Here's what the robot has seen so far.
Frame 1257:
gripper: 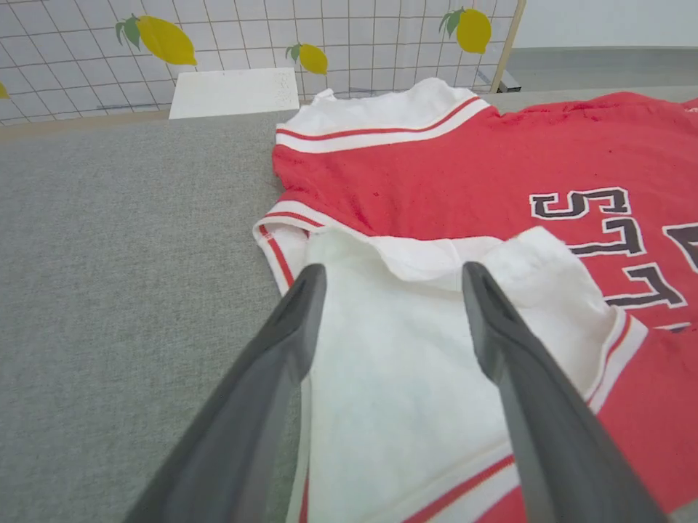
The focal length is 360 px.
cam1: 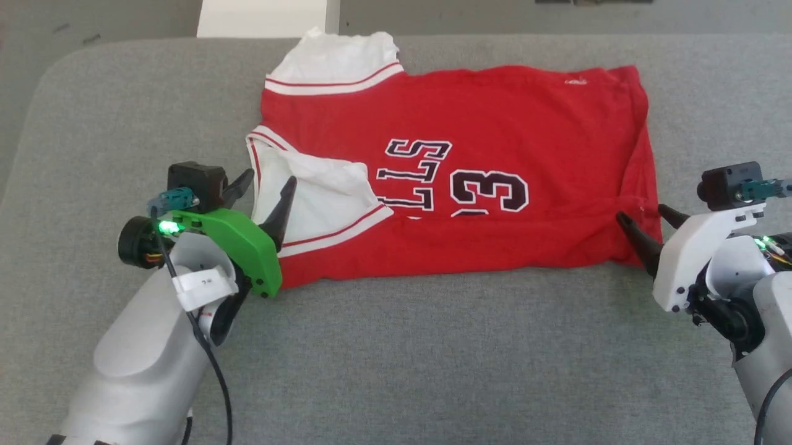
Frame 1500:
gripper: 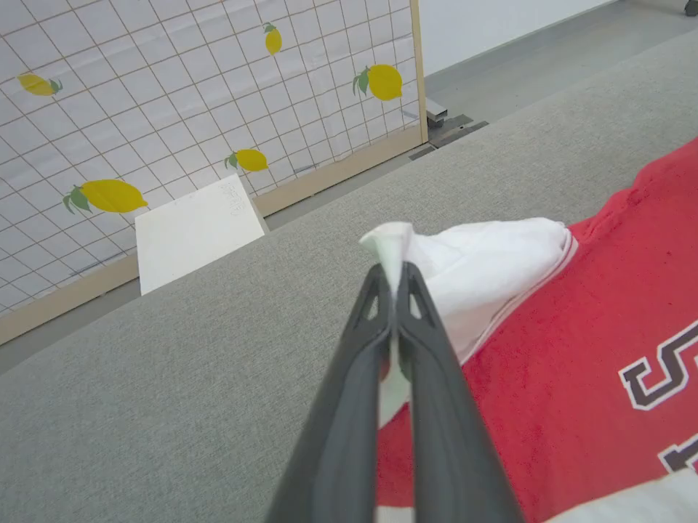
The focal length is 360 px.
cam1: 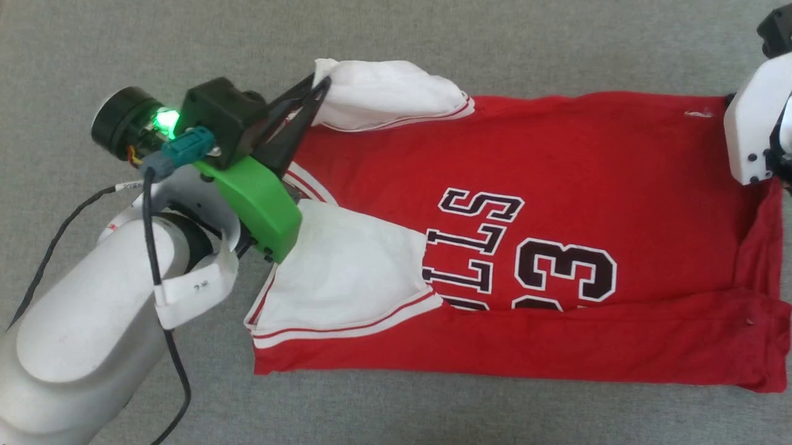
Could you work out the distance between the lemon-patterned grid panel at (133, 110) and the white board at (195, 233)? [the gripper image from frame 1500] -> about 0.229 m
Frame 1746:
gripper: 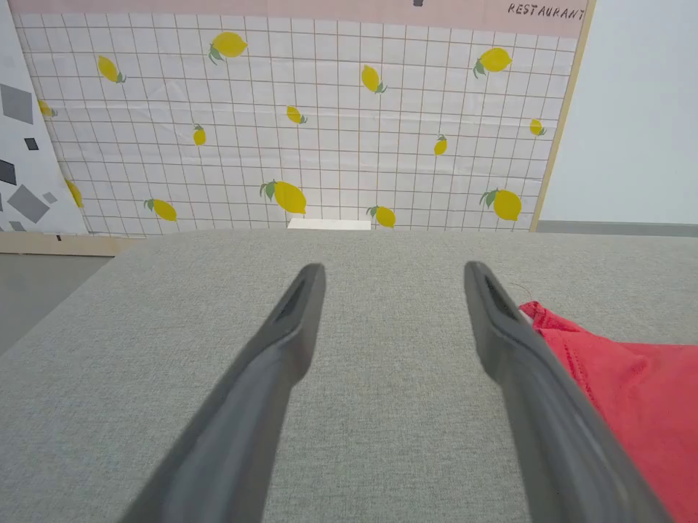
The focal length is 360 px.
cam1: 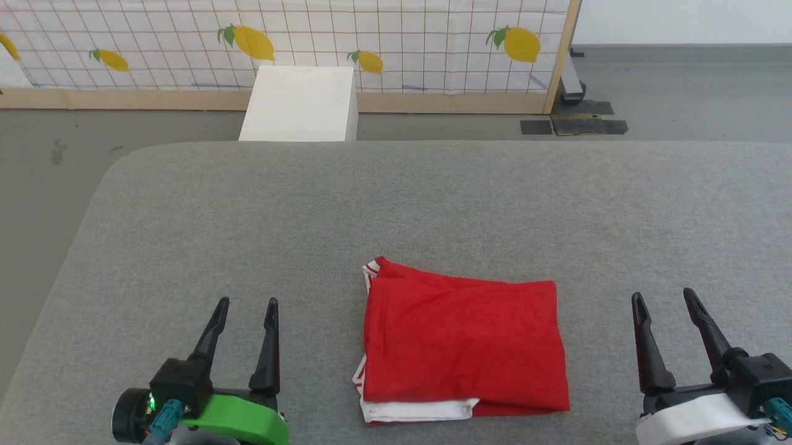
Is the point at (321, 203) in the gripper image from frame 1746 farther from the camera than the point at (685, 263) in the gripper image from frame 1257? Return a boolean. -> true
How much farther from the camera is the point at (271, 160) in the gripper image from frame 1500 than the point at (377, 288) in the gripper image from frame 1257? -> 0.613 m
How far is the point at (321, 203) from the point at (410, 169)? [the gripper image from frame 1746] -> about 0.254 m
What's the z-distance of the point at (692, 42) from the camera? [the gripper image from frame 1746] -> about 0.840 m
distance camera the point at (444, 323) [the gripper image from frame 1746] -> about 0.290 m
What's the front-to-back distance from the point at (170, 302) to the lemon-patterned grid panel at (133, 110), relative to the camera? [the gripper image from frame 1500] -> about 0.308 m
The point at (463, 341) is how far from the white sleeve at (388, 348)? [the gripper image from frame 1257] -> about 0.032 m
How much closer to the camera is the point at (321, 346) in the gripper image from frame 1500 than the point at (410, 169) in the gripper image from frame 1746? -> 0.665 m
